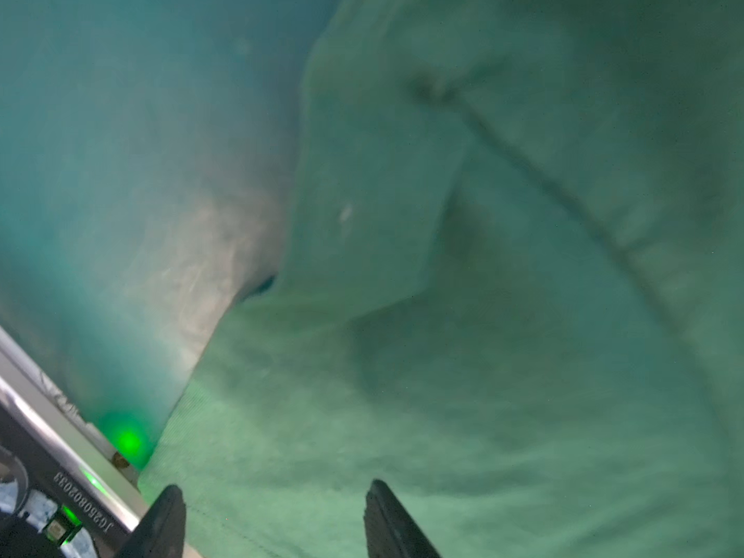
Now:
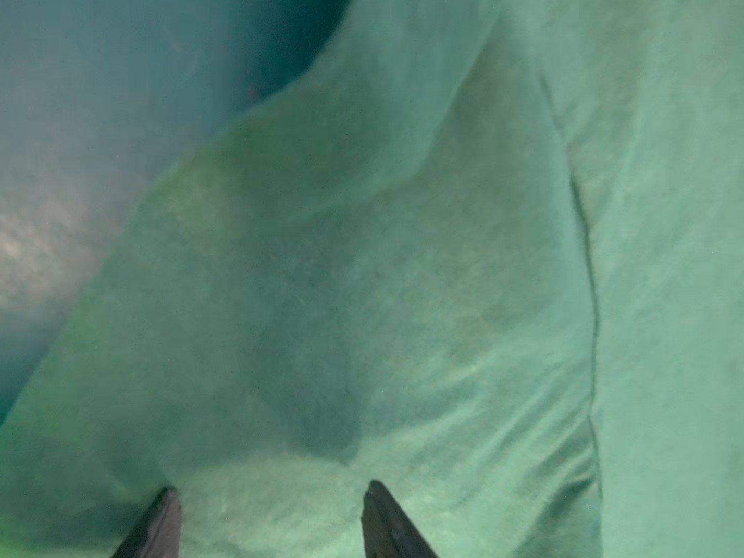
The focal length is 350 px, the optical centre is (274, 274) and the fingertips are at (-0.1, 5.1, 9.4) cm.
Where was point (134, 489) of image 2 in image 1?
[231, 486]
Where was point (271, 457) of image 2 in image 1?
[320, 492]
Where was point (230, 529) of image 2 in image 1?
[295, 535]
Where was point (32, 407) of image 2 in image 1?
[174, 427]
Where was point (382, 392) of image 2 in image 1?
[418, 460]
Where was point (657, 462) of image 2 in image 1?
out of view
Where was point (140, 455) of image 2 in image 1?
[230, 471]
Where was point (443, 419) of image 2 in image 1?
[493, 497]
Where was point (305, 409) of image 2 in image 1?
[346, 462]
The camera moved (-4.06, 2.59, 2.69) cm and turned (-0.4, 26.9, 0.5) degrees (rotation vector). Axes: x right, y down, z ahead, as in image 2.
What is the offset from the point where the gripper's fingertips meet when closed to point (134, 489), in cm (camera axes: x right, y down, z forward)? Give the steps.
Same point in image 1: (231, 486)
Lens distortion: small
With the camera's turn undone = (231, 486) rotated by (0.4, -26.9, -0.5) degrees = (42, 524)
Parallax in x = 42 - 134 = -92 px
Pixels from centre = 42 - 274 = -232 px
Depth = (focal length * move right - pixels from centre * move ahead) / parallax = (350 * (-4.06) - (-232) * 2.69) / (-92) = (-1421 - (-624.08)) / (-92) = -796.92 / (-92) = 8.7 cm
Right of the camera ~ -3.5 cm
Down from the camera ~ 4.9 cm
From the fingertips = (right, down, depth) - fingertips = (-3.5, 4.9, 8.7) - (-0.1, 5.1, 9.4) = (-3.4, -0.2, -0.7) cm
Between the fingers? maybe
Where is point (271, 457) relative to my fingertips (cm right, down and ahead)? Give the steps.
Same point in image 1: (320, 492)
Lens distortion: small
With the camera's turn undone = (320, 492) rotated by (0.4, -26.9, -0.5) degrees = (153, 500)
Parallax in x = 153 - 271 = -118 px
Pixels from centre = 153 - 274 = -121 px
Depth = (focal length * move right - pixels from centre * move ahead) / parallax = (350 * (-4.06) - (-121) * 2.69) / (-118) = (-1421 - (-325.49)) / (-118) = -1095.51 / (-118) = 9.3 cm
Right of the camera ~ -0.1 cm
Down from the camera ~ 4.5 cm
From the fingertips = (right, down, depth) - fingertips = (-0.1, 4.5, 9.3) - (-0.1, 5.1, 9.4) = (0.0, -0.6, -0.1) cm
Between the fingers? yes
